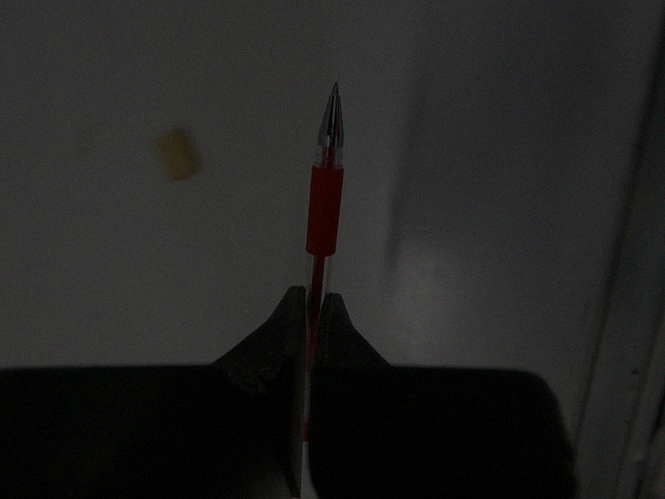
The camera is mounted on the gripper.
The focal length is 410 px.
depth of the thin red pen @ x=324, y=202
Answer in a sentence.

The thin red pen @ x=324, y=202 appears at a camera distance of 13.1 cm.

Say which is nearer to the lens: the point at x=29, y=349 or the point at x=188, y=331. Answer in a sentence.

When the point at x=29, y=349 and the point at x=188, y=331 are compared by distance to the camera, the closer is the point at x=188, y=331.

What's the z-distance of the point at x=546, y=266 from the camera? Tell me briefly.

The scene depth at the point at x=546, y=266 is 24.7 cm.

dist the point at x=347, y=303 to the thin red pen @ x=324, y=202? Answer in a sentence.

Going straight from the point at x=347, y=303 to the thin red pen @ x=324, y=202 covers 17.1 cm.

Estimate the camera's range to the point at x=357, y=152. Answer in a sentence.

The point at x=357, y=152 lies at roughly 26.6 cm from the camera.

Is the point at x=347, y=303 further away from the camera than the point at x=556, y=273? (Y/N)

Y

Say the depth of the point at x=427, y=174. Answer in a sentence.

The point at x=427, y=174 appears at a camera distance of 25.6 cm.

